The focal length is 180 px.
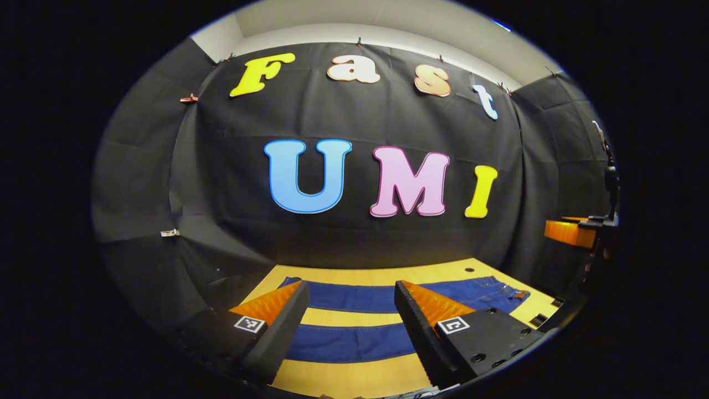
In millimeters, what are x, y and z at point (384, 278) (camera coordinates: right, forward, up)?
(138, 723, -387)

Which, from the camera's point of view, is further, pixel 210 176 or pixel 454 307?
pixel 210 176

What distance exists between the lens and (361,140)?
0.654 meters

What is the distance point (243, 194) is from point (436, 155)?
0.855 m

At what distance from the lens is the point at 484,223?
0.800 meters

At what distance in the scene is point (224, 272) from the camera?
613 millimetres

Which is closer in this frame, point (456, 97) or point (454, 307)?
point (454, 307)

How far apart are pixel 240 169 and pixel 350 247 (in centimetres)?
61.3

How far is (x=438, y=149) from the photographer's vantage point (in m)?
0.695

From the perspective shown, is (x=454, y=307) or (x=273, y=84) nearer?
(x=454, y=307)

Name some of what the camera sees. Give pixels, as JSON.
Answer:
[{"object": "jeans", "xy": [355, 340]}, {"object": "light wooden desk", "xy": [355, 377]}]

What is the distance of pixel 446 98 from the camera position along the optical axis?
0.646m

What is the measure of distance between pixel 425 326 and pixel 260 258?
854mm

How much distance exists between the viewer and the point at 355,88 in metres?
0.607

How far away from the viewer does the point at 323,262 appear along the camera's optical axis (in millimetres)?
747

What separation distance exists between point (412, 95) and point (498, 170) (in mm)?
671

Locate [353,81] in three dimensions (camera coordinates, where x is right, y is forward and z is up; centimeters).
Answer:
(-0.1, 60.2, 60.0)

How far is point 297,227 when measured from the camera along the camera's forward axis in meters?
0.705
